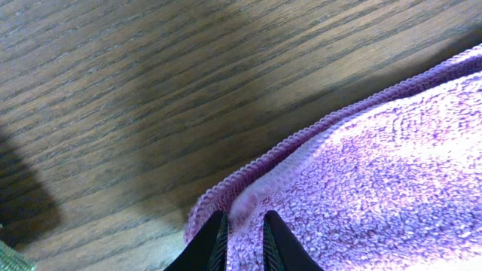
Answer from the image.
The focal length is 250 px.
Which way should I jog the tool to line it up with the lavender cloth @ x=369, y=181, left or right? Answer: Right!
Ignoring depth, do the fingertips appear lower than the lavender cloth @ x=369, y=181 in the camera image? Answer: Yes.
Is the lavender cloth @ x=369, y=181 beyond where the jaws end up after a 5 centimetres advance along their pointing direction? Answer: No.
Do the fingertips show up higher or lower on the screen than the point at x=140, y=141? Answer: Lower.
